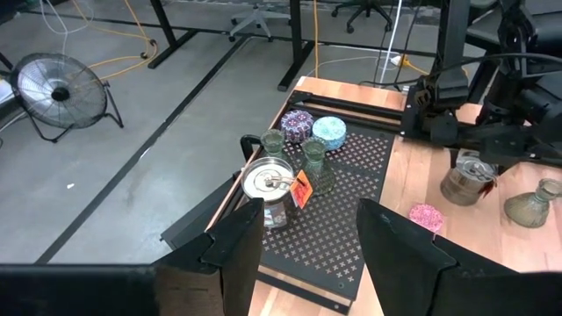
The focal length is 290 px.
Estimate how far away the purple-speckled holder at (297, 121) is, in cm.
54.3
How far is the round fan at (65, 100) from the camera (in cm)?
192.3
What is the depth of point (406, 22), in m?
2.840
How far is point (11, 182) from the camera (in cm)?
188.3
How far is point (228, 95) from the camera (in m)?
2.304
